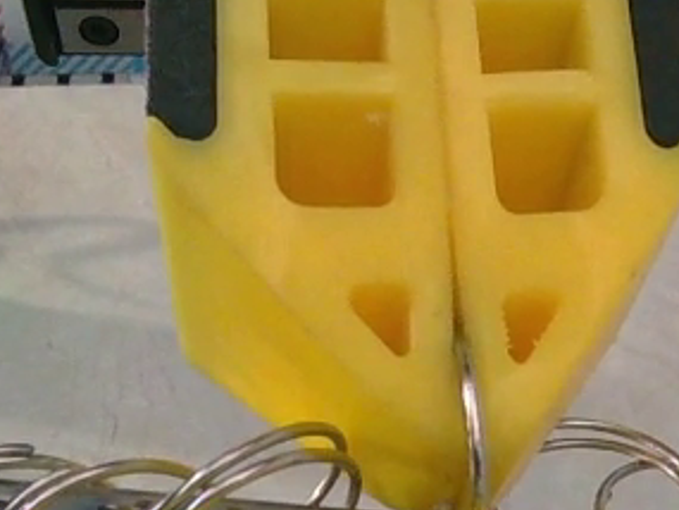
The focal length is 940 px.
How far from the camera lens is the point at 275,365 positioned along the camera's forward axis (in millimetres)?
85

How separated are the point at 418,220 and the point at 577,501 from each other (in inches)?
12.55

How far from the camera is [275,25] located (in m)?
0.086

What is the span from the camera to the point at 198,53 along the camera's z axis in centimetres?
8.2

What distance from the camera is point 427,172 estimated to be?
0.081 meters

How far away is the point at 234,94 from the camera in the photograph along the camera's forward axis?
0.266 ft

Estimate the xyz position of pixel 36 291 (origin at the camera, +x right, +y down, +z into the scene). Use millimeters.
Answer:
(-142, 17, 457)

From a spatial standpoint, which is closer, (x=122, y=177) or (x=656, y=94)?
(x=656, y=94)

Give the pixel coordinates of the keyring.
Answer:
(470, 423)

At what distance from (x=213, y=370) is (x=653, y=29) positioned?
0.054 meters

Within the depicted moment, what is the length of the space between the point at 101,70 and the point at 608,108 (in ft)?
1.976

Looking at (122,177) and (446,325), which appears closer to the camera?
(446,325)

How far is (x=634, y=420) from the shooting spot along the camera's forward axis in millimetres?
405

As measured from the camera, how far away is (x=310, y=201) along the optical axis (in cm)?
8.9

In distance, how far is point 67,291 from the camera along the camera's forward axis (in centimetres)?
45.8

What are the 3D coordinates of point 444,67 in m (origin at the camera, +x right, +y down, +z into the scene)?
(0.009, -0.017, 0.083)

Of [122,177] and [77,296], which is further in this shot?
[122,177]
